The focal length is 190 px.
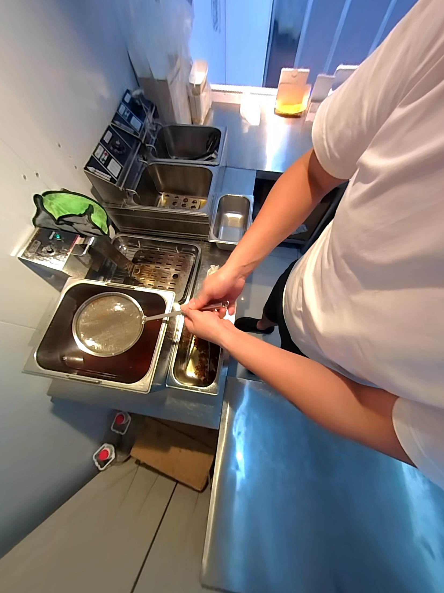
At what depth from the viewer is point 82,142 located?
967mm

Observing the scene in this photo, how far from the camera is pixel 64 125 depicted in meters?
0.901

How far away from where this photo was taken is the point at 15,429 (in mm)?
895

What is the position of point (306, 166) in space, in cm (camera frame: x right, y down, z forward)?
(16.1, -24.7, 36.9)

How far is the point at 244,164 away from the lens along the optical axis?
3.411 ft

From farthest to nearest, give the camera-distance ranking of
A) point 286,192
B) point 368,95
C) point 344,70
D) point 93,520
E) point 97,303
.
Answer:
point 344,70
point 93,520
point 97,303
point 286,192
point 368,95

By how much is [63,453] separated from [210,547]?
966mm

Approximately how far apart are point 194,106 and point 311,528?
1.820m

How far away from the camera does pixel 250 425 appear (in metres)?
0.621

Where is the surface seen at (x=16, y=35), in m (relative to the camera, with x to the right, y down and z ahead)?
(-0.687, -0.871, 0.651)

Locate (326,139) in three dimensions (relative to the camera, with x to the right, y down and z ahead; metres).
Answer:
(0.162, -0.244, 0.302)

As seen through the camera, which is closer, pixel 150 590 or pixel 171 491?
pixel 150 590

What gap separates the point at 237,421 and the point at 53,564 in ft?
2.230

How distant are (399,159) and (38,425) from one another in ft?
5.044

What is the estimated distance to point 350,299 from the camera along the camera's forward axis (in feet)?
0.897

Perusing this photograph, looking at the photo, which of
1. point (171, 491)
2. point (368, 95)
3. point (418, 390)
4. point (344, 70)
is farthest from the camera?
point (344, 70)

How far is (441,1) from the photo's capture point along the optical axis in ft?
0.524

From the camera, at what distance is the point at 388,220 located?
205 mm

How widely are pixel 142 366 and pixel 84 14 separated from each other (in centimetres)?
129.2

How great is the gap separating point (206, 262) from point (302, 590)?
1013 millimetres

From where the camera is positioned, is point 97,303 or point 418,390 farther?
point 97,303

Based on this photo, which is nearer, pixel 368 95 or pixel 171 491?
pixel 368 95

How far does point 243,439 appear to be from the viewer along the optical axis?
60.7cm
